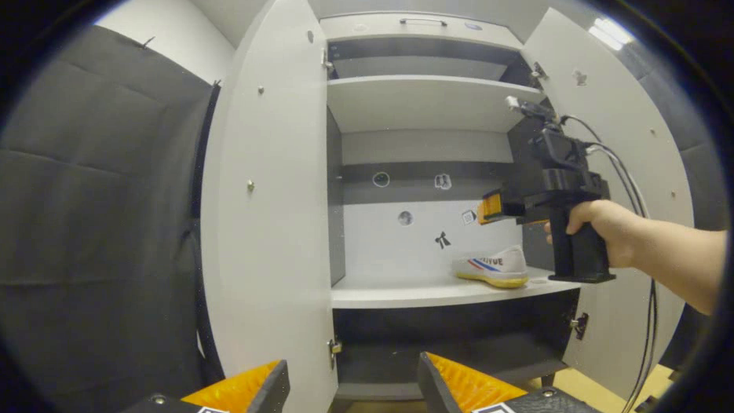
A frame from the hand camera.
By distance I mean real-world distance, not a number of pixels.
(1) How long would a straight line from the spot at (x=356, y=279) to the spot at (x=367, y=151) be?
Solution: 39.4 centimeters
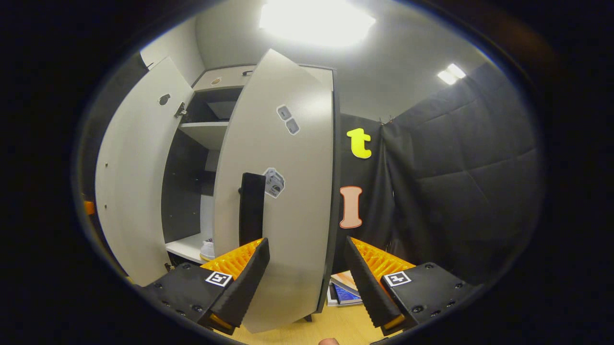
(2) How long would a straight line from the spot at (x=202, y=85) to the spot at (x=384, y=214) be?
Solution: 122.9 centimeters
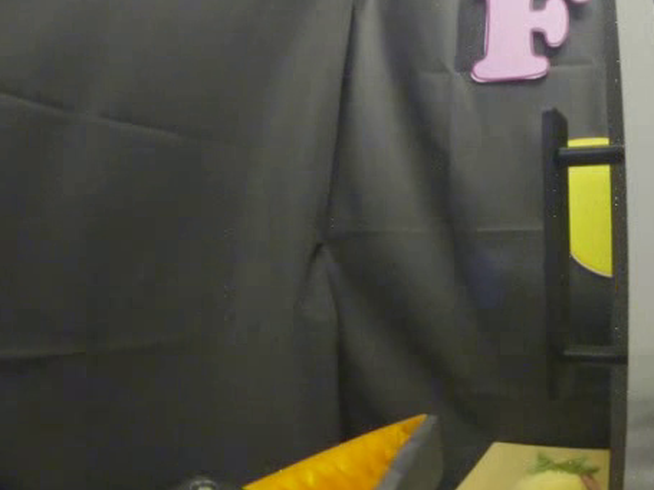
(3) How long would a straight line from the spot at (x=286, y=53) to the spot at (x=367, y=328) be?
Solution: 81.4 centimeters
